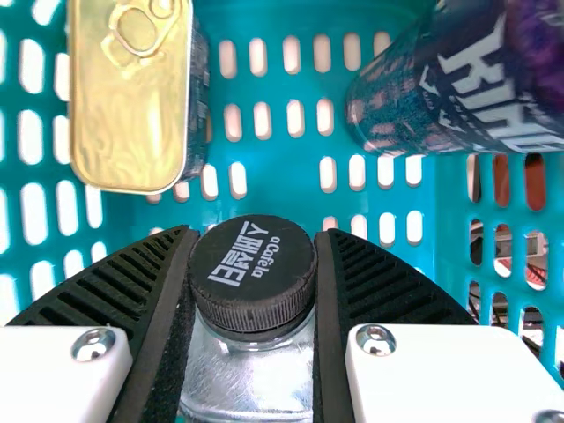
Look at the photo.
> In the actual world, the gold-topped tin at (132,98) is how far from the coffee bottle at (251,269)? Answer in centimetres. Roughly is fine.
10
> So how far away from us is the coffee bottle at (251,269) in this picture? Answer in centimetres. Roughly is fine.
10
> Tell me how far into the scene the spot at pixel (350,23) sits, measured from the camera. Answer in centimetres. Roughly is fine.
20
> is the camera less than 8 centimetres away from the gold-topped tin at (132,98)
No
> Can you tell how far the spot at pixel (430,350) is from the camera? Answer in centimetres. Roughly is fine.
6
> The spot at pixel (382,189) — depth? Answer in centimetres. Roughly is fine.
21
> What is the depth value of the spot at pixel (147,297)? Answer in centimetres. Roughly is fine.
9
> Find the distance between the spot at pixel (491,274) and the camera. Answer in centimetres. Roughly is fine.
17
